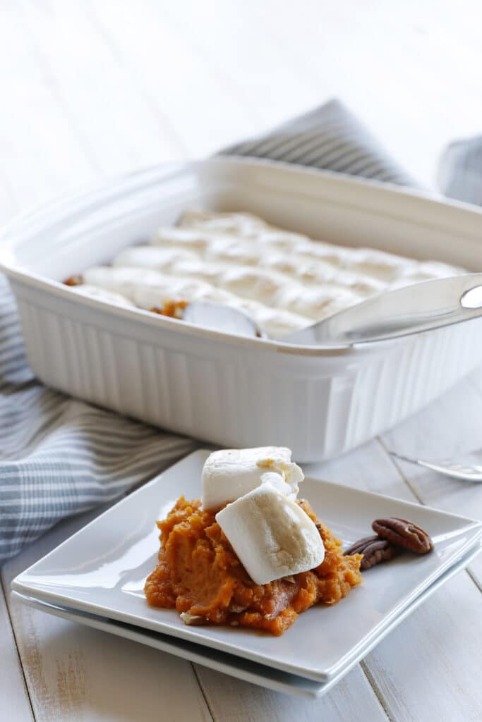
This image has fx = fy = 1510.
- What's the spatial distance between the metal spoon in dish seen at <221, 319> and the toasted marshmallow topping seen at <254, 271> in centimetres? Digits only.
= 8.0
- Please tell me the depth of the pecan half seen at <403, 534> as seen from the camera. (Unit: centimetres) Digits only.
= 66.0
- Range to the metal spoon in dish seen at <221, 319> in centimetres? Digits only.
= 79.7
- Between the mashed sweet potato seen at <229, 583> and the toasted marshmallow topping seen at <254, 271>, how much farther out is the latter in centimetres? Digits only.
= 25.1
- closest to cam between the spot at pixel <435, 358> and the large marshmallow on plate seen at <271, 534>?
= large marshmallow on plate seen at <271, 534>
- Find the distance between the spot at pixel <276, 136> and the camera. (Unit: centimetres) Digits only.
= 103.5
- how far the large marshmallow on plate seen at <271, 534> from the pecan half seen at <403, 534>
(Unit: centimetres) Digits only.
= 7.1
